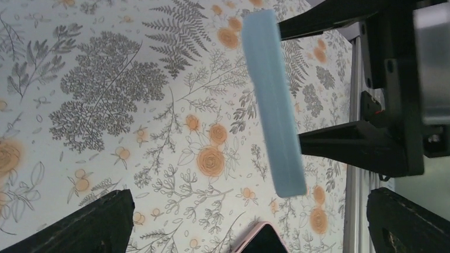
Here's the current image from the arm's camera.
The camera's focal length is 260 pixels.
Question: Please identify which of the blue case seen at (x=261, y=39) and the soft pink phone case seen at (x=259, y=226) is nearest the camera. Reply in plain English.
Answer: The blue case is nearer.

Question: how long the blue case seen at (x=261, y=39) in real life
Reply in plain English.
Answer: Somewhere around 7.1 cm.

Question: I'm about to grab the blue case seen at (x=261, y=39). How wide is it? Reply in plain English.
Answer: About 1.2 cm across.

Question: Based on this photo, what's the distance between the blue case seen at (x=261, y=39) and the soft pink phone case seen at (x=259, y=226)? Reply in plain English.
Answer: I'd say 28.8 cm.

